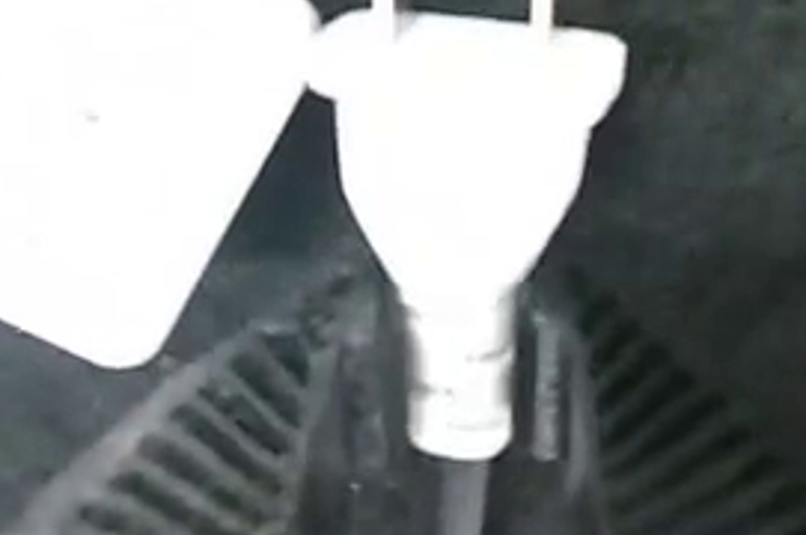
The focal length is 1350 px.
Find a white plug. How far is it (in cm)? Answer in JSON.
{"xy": [468, 111], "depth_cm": 10.7}
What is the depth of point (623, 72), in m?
0.12
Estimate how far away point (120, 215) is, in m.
0.10
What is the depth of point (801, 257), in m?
0.12
